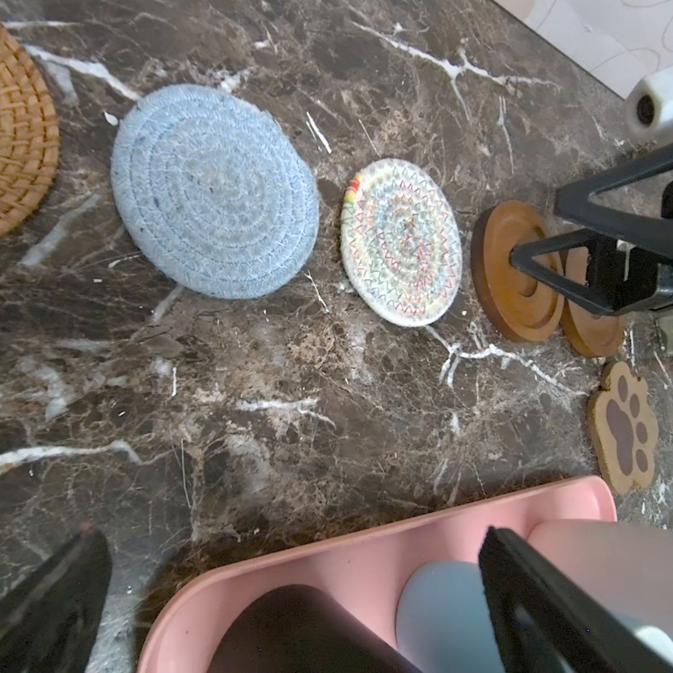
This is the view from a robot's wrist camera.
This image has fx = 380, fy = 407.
Question: Operator check: the cream woven coaster at (400, 242) left or right of TCP?
Answer: right

Question: Give the along-axis distance from the fingertip plane to the cream woven coaster at (400, 242). Measure in centimeters. Just the number.
Answer: 18.6

Question: What is the up/down distance the TCP must travel in the tool frame to align with the cream woven coaster at (400, 242)? Measure in centimeters.
Answer: up 2.9

